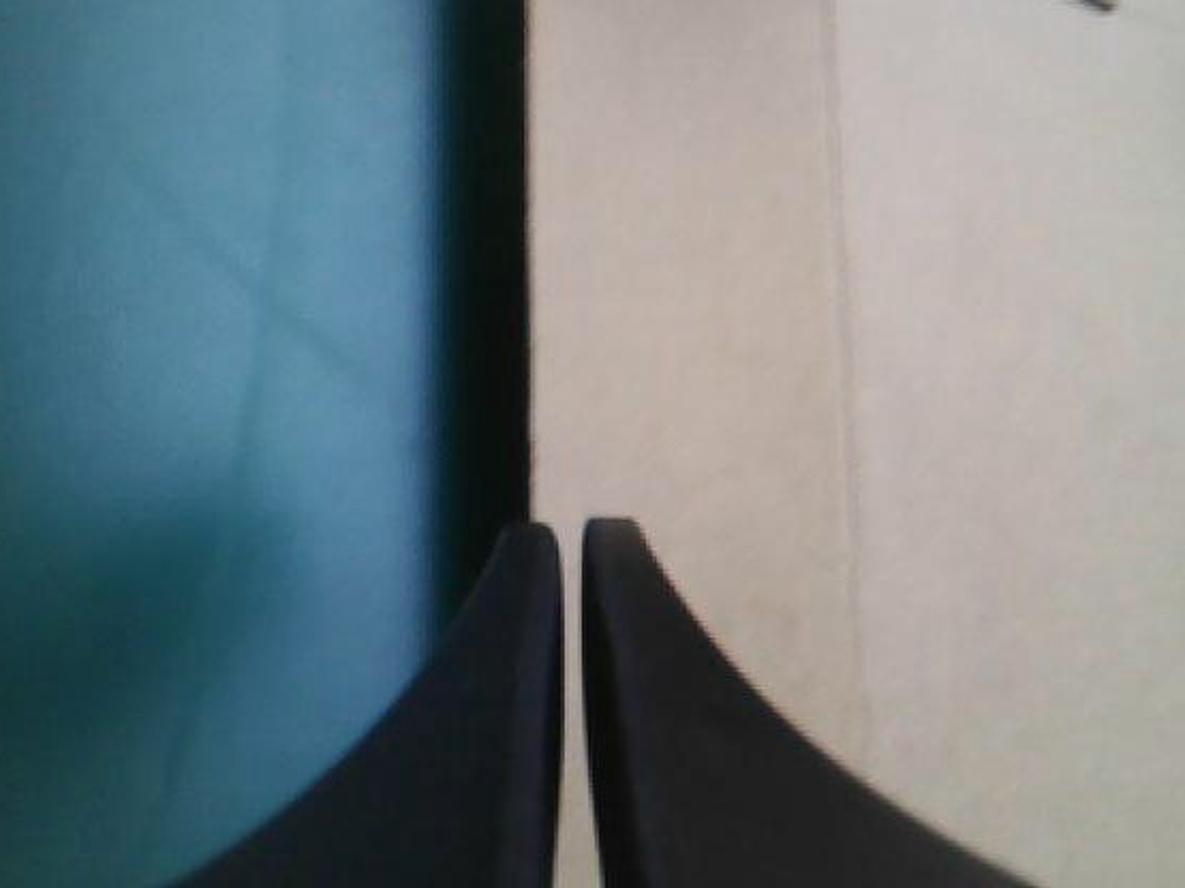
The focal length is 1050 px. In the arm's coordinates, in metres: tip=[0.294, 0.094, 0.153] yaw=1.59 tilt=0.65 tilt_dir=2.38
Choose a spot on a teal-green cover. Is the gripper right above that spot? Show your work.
Teal-green cover: at (182, 127)
Where the gripper would land: (344, 529)
Gap right in the image ≈ -0.029 m
Gap up in the image ≈ 0.077 m
Image right, in the arm's axes = (cos(yaw), sin(yaw)) = (cos(1.59), sin(1.59)) = (-0.019, 1.000)
Image up, in the arm's axes = (-sin(yaw), cos(yaw)) = (-1.000, -0.019)
Move = gap right × image right + gap up × image up = -0.029 × (-0.019, 1.000) + 0.077 × (-1.000, -0.019) = (-0.076, -0.030) m
New position = tip + move = (0.294, 0.094) + (-0.076, -0.030) = (0.218, 0.064) m
Distance to move = √((-0.076)² + (-0.030)²) = 0.082 m
Lined up (within 0.02 m)? 0.082 ≥ 0.02, so no
